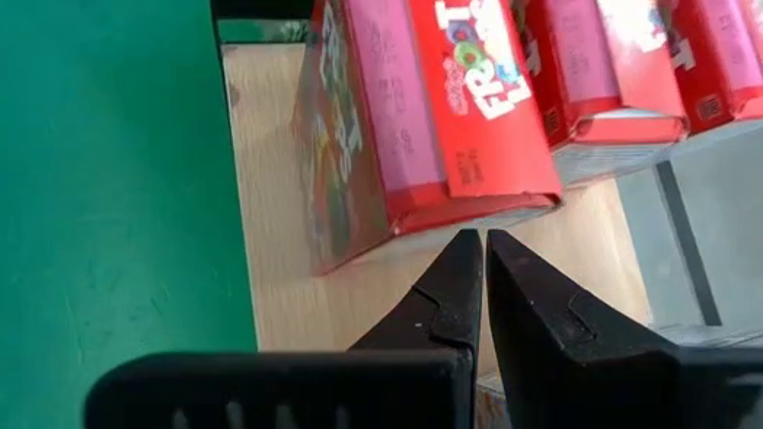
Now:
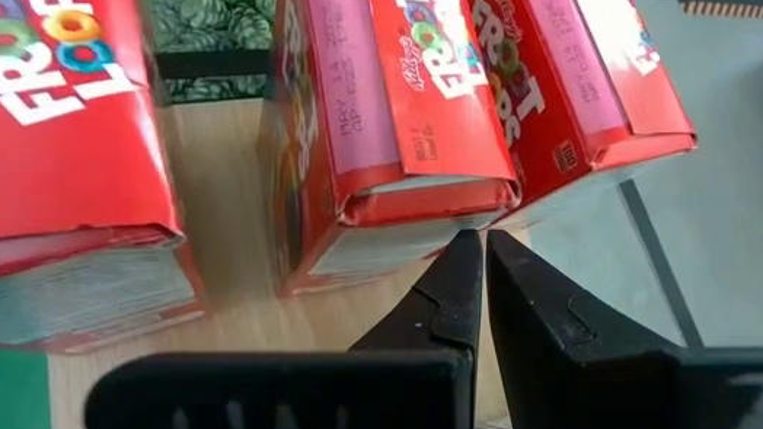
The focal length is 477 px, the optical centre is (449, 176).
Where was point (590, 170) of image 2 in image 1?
[733, 119]
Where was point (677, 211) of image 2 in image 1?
[709, 190]
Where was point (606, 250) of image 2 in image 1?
[634, 222]
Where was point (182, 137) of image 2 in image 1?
hidden
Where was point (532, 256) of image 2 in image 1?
on the gripper
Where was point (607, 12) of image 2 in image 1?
out of view
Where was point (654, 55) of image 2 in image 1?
out of view
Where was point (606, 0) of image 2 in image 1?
out of view
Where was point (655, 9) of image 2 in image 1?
out of view
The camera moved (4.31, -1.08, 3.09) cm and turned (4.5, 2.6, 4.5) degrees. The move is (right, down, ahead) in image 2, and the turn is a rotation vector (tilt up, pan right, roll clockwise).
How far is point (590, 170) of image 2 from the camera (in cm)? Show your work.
In image 1: (733, 119)
Lens distortion: small
Corrected for the turn = (733, 119) rotated by (-4.5, -2.6, -4.5) degrees = (699, 137)
Shift in x = 699 - 590 = 109 px
Pixels from centre = 699 - 449 = 250 px
Depth = (focal length × move right - pixels from centre × move ahead) / shift = (477 × 4.31 - 250 × 3.09) / 109 = (2055.87 - 772.5) / 109 = 1283.37 / 109 = 11.8 cm
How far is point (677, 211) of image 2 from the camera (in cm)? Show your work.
In image 1: (709, 190)
Lens distortion: small
Corrected for the turn = (709, 190) rotated by (-4.5, -2.6, -4.5) degrees = (684, 208)
Shift in x = 684 - 677 = 7 px, too small to triangulate
Estimated depth ≈ 167.6 cm
